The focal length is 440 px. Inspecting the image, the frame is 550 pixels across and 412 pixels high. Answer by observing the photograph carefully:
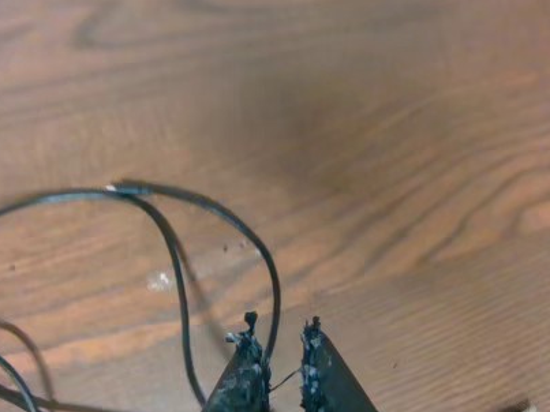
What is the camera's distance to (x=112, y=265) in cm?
31.7

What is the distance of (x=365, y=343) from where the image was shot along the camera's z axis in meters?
0.299

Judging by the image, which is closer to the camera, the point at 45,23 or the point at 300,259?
the point at 300,259

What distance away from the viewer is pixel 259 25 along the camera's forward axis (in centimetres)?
37.2

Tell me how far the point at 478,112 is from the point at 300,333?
0.714ft

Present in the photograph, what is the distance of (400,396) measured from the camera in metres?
0.289

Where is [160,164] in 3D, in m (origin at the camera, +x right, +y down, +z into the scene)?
(-0.087, -0.032, 0.338)

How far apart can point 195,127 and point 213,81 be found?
4.3cm

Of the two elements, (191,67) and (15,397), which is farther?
(191,67)

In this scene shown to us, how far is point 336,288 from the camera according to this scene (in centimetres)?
31.0

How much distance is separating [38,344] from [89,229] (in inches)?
3.39

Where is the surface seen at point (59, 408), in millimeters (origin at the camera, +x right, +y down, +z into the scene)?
(-145, 136, 291)

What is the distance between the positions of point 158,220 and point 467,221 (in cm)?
22.5

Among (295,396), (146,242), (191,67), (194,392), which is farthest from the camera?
(191,67)

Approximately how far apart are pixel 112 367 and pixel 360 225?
0.655 feet

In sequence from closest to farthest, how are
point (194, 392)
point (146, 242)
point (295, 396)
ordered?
point (295, 396), point (194, 392), point (146, 242)

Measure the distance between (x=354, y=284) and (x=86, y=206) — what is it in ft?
0.672

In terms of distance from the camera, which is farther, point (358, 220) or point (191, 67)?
point (191, 67)

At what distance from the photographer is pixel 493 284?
1.012ft

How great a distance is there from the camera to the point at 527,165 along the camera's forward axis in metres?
0.333

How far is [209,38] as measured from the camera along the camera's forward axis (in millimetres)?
369

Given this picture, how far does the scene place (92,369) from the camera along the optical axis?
29.7 cm

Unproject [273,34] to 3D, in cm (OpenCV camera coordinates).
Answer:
(-0.1, -14.1, 36.9)
